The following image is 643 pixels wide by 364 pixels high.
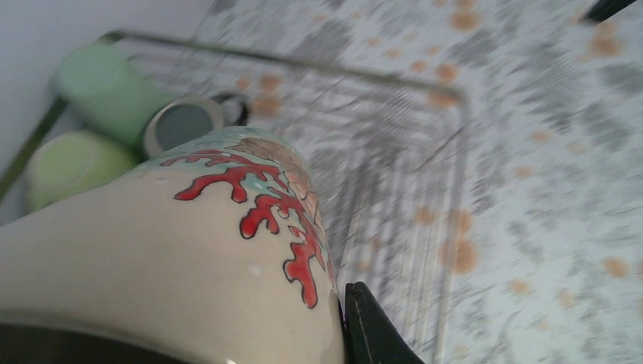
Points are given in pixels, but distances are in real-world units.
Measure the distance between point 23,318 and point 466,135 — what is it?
44.3 cm

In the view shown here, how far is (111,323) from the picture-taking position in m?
0.049

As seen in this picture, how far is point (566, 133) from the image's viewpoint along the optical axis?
0.413 m

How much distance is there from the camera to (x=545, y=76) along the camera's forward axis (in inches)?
17.65

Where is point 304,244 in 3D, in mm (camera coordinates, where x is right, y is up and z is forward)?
(-5, -16, 83)

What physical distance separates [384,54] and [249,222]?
460 millimetres

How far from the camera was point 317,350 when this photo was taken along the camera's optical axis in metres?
0.065

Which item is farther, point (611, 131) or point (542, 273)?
point (611, 131)

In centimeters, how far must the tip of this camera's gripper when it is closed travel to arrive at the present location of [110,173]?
28.0

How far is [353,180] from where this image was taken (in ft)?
1.320

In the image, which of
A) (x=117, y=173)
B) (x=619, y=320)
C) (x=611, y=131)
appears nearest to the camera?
(x=117, y=173)

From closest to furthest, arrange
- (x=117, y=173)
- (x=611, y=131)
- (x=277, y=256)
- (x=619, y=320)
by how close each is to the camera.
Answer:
(x=277, y=256), (x=117, y=173), (x=619, y=320), (x=611, y=131)

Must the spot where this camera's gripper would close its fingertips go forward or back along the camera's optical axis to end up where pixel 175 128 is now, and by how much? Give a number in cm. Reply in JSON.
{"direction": "forward", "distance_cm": 21.3}

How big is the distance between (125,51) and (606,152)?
602 mm

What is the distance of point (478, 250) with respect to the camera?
14.25 inches

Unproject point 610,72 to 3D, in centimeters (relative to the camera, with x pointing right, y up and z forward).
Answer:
(39.5, 14.9, 44.5)

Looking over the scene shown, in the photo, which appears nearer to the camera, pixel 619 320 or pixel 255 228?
pixel 255 228

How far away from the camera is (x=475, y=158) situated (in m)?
0.406

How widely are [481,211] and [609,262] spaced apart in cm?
13.8

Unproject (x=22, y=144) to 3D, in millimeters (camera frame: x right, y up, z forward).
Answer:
(-288, 35, 312)

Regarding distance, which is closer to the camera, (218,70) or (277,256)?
(277,256)

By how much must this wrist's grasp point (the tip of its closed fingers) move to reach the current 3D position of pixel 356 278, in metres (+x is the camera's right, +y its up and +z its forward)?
(0.035, -0.072, 0.262)

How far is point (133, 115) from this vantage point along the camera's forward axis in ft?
1.029

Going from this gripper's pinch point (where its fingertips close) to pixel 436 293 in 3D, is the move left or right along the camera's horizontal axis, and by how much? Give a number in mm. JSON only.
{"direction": "right", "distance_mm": 119}

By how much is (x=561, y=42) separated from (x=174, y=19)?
0.557 meters

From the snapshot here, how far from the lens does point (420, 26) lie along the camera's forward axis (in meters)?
0.495

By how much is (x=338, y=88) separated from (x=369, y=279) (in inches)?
10.17
